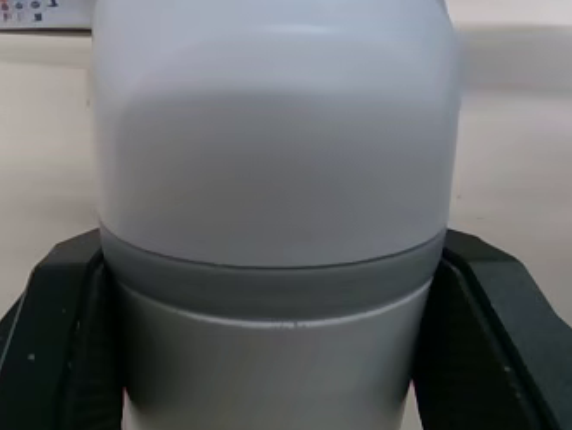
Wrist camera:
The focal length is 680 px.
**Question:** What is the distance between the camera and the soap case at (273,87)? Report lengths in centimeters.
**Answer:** 6.5 centimeters

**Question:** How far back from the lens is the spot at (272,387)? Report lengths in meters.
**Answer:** 0.076 meters

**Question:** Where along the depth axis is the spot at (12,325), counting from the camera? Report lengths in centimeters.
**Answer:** 6.8 centimeters

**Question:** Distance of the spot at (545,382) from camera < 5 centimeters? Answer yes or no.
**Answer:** No

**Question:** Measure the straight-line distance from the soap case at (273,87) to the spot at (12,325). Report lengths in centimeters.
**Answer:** 3.6 centimeters

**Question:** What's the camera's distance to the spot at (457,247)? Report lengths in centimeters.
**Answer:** 8.3 centimeters

